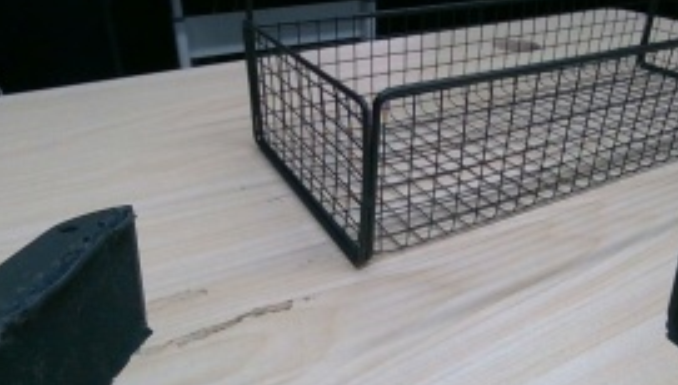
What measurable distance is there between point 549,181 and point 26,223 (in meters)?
0.282

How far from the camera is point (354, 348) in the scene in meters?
0.204

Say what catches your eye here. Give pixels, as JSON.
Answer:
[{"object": "wire basket", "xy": [526, 101]}]

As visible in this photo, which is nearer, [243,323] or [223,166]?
[243,323]

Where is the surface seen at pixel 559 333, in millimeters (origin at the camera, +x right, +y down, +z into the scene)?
(85, 55, 207)

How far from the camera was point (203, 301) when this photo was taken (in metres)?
0.230

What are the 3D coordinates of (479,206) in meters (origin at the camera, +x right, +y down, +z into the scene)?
(0.074, 0.007, 0.286)

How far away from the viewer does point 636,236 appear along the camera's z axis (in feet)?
0.849

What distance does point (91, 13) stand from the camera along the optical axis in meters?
1.666

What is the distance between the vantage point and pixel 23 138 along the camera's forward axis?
37.5 centimetres

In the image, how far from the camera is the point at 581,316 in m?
0.214

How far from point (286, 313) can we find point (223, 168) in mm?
136

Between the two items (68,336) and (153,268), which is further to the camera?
(153,268)

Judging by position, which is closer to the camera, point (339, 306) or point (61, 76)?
point (339, 306)

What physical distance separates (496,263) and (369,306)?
65 millimetres

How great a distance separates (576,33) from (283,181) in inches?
16.83

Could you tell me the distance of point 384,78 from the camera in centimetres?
46.8

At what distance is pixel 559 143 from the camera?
1.035 ft
